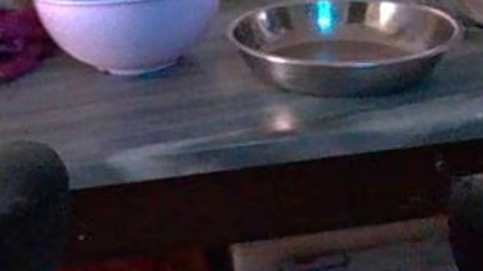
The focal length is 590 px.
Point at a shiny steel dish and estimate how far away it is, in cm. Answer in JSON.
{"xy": [319, 46], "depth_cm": 44.4}
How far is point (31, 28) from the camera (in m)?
0.464
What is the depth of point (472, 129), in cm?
34.4
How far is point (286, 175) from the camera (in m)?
0.344
